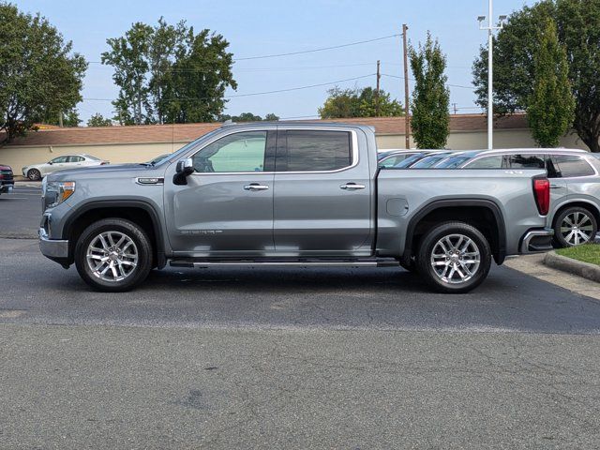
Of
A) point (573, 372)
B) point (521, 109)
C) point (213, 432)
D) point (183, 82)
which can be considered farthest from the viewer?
point (183, 82)

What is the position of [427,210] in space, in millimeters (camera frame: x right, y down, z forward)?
(1484, -169, 8492)

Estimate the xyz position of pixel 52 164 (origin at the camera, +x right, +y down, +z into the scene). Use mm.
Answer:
(-14222, -3468, 42000)

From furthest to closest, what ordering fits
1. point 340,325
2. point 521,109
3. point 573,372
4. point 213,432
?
point 521,109 → point 340,325 → point 573,372 → point 213,432

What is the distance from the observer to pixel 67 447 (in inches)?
161

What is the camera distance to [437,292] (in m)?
8.67

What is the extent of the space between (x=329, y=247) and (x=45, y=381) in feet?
13.1

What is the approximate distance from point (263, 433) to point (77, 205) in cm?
493

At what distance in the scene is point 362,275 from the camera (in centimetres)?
1007

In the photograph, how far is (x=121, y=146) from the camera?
48.5 m

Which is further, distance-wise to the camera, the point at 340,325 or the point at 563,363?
the point at 340,325

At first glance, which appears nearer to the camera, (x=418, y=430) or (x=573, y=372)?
(x=418, y=430)

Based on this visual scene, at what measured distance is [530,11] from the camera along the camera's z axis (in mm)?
44938

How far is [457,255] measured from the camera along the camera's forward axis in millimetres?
8641

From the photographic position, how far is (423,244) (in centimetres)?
861

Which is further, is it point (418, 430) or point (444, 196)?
point (444, 196)

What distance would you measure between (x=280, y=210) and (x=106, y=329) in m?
2.53

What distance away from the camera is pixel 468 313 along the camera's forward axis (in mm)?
7594

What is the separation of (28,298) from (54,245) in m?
0.68

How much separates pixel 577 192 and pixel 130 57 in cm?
6229

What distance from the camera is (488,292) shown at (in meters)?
8.80

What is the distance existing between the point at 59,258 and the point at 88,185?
940mm

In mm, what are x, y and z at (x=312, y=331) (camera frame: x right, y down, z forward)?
(117, 980, 6746)
